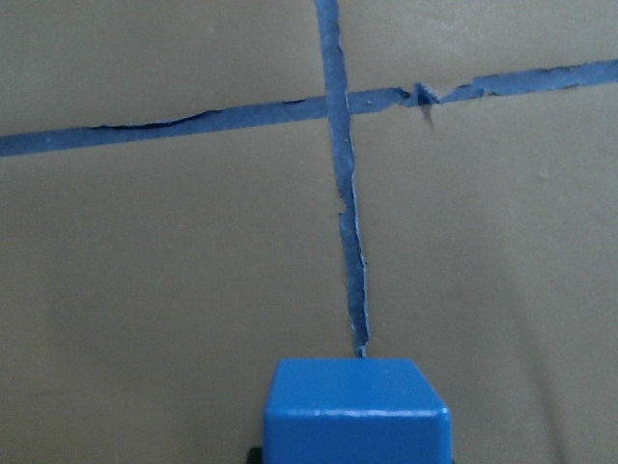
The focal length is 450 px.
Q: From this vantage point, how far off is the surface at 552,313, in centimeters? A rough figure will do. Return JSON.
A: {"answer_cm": 18}
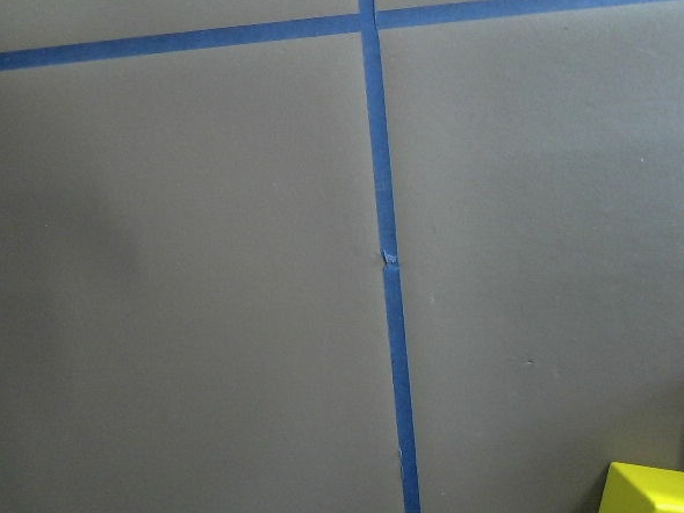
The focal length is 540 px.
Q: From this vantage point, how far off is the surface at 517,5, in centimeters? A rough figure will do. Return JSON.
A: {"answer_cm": 31}
